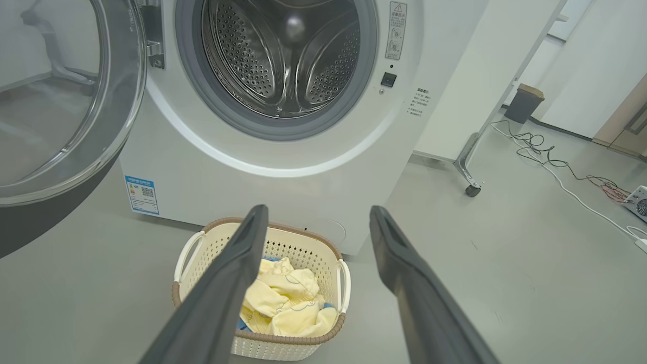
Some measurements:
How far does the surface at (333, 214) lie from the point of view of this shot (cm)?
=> 61.4 cm
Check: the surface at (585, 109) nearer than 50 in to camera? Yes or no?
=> no
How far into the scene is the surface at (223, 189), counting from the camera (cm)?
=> 57.3 cm
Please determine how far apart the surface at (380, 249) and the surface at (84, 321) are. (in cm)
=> 61.0 cm
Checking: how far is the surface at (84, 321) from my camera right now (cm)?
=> 44.8 cm
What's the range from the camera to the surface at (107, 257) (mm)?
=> 548 mm
